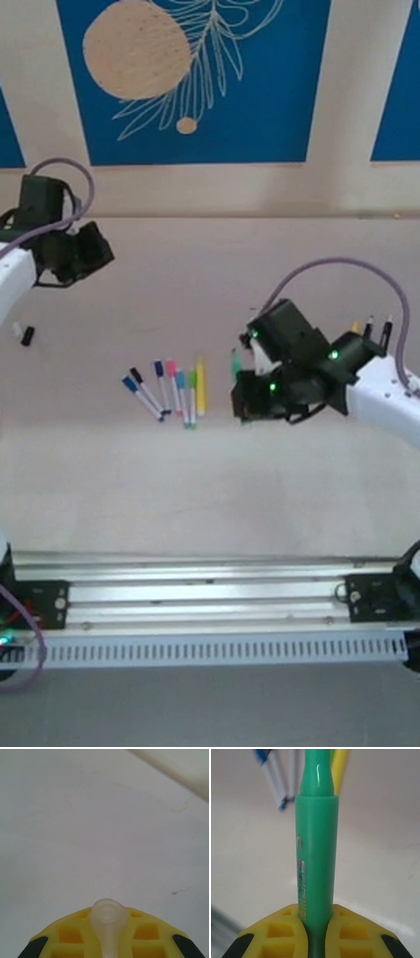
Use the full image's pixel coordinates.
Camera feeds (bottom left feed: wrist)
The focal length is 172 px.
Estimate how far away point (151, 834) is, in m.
0.320
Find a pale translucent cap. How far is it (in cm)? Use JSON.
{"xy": [108, 912], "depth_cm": 8.0}
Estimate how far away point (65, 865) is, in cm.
23.2
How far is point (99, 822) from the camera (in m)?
0.262
